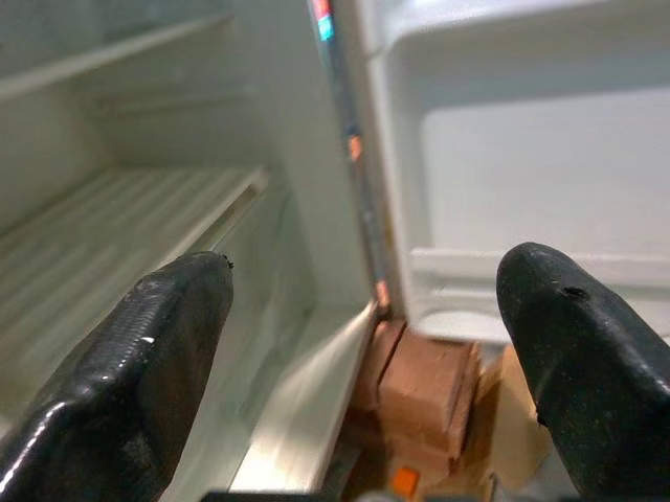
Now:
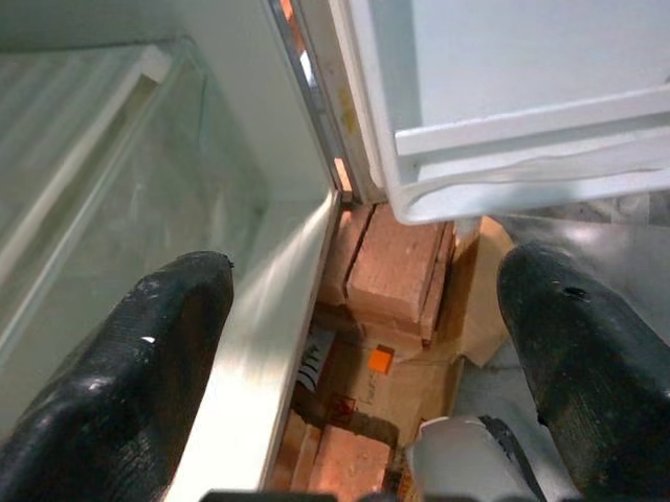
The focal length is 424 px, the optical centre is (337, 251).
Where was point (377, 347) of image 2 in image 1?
[403, 468]
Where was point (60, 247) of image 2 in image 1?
hidden
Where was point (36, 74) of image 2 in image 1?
[173, 181]
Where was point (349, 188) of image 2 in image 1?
[386, 302]
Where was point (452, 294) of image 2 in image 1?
[478, 417]
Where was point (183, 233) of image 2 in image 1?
[251, 311]
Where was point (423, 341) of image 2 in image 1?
[450, 461]
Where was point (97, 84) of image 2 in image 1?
[218, 188]
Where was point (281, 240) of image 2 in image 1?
[325, 337]
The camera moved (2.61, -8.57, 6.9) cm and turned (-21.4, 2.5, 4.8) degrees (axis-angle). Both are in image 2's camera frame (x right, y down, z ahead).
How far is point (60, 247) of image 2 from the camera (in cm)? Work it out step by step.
Same point in image 1: hidden, so can't triangulate
Estimated depth ≈ 27.1 cm
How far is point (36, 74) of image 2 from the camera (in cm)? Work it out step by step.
Same point in image 1: (173, 181)
Lens distortion: small
Corrected for the turn = (173, 181) rotated by (21.4, -2.5, -4.8) degrees = (112, 14)
Shift in x = 112 - 36 = 76 px
Pixels from centre = 112 - 337 = -225 px
Depth = (focal length · move right - pixels from centre · move ahead) / shift = (424 · 2.61 - (-225) · 6.9) / 76 = (1106.64 - (-1552.5)) / 76 = 2659.14 / 76 = 35.0 cm
